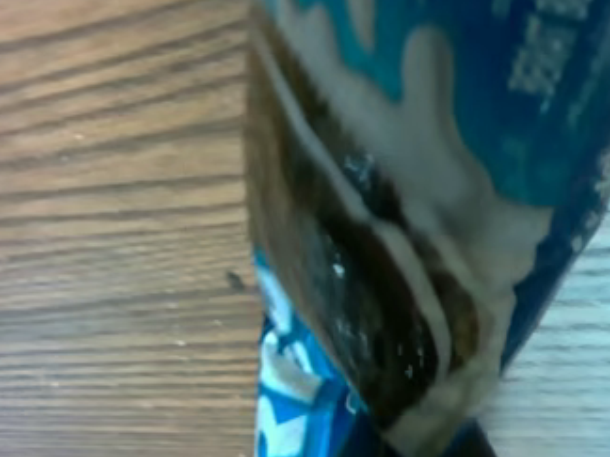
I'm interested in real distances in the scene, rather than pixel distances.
The direct distance between the spot at (91,333) and the spot at (328,431) works out to 3 inches.
The photo places the spot at (605,249) at a depth of 4 inches.
The camera is separated from the spot at (232,189) by 5 inches.
Looking through the camera, the spot at (597,452) is about 5 inches away.
Going straight from the spot at (232,228) to the spot at (597,452) covers 3 inches.
Looking through the camera, the spot at (232,228) is about 5 inches away.
